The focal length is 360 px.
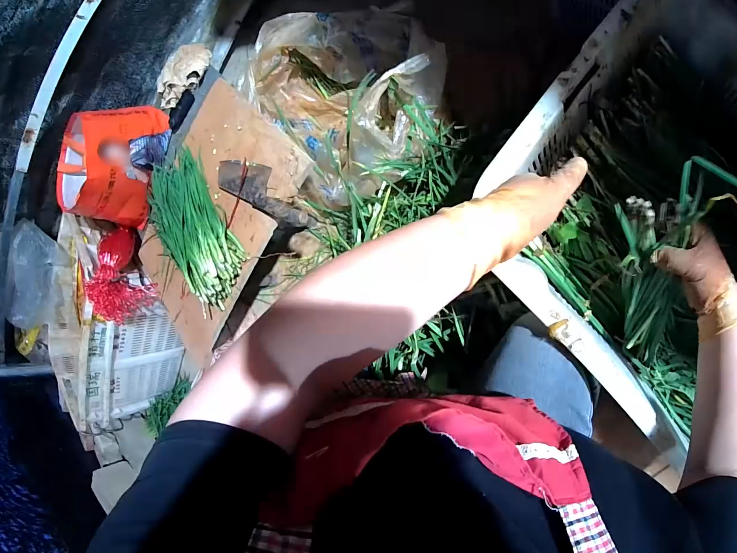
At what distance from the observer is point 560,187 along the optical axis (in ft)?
0.86

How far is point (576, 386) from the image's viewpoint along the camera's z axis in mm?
320

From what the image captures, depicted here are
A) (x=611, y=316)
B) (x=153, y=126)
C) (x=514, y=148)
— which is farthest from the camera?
(x=153, y=126)

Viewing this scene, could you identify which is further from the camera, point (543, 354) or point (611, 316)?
point (611, 316)

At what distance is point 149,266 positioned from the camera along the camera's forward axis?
33.50 inches

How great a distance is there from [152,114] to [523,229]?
0.95 m

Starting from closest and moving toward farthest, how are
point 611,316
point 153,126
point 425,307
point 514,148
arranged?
point 425,307, point 514,148, point 611,316, point 153,126

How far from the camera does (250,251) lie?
629 mm

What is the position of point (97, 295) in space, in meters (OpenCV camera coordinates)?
(-0.667, 0.063, 0.694)

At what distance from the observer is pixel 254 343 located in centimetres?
20.7

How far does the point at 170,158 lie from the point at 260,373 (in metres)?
0.86

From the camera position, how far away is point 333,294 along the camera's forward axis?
0.22 metres

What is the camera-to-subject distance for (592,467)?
17.9 cm

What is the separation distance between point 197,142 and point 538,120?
0.71m

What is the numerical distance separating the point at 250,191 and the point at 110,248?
0.50 meters

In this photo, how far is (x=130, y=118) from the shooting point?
27.22 inches

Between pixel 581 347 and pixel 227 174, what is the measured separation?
66.1 cm

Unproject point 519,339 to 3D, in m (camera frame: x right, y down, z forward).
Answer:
(0.162, 0.071, 0.361)

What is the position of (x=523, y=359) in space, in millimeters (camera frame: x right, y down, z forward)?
(161, 90, 347)

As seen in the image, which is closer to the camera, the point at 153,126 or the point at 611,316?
the point at 611,316

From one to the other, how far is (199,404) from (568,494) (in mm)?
223

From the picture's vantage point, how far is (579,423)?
0.32m
